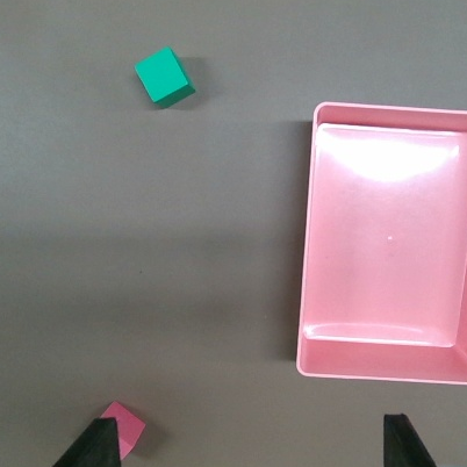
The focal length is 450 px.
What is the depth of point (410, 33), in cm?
56.3
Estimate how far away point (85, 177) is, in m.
0.606
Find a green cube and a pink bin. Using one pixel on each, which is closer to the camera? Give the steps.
Green cube: at (164, 77), depth ≈ 53.7 cm
Pink bin: at (416, 187), depth ≈ 59.9 cm
Compare the depths: 53.7 < 59.9
Closer to the camera: green cube
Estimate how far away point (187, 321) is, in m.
0.642
